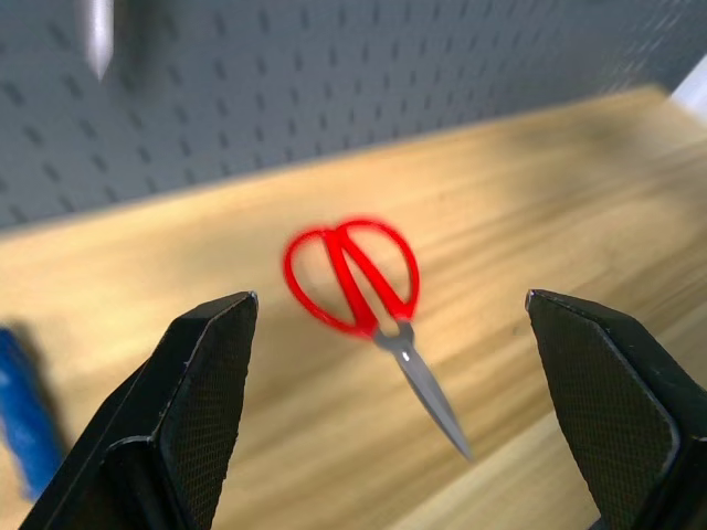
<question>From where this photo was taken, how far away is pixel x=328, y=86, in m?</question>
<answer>About 0.283 m.</answer>
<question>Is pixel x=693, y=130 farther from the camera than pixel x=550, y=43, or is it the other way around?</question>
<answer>Pixel x=693, y=130.</answer>
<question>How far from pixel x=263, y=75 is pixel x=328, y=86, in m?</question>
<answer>About 0.046 m.</answer>
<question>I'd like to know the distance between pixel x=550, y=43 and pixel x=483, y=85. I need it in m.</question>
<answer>About 0.067 m.</answer>
